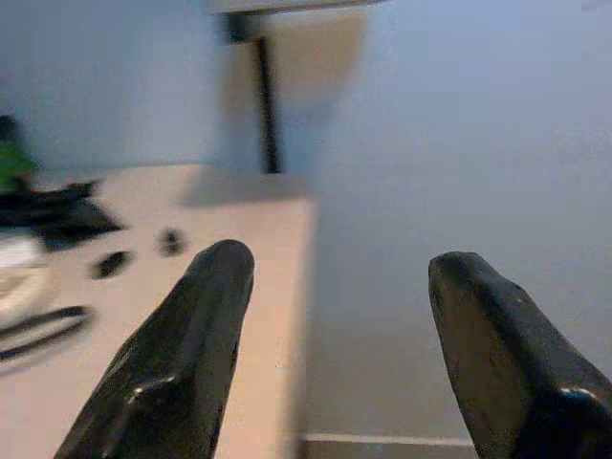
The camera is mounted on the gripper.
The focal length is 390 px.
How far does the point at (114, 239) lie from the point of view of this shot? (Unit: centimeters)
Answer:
Approx. 34.7 centimeters
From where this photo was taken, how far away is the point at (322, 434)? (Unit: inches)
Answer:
Approx. 32.6 inches
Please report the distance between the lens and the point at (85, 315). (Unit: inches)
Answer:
Approx. 9.7 inches
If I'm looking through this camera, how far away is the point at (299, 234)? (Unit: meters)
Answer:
Approx. 0.351 meters
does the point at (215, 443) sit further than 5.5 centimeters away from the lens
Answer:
Yep
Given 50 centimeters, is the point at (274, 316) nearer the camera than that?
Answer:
Yep
